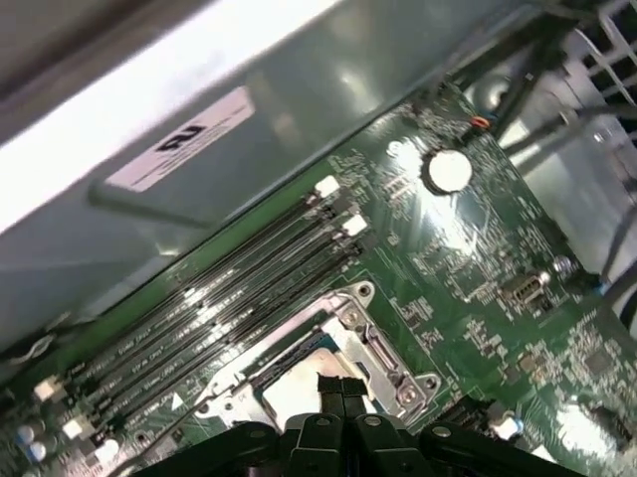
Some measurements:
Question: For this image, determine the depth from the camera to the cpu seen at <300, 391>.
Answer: 7.2 inches.

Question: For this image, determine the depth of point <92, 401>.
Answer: 6.9 inches.

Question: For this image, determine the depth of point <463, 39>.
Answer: 6.4 inches.

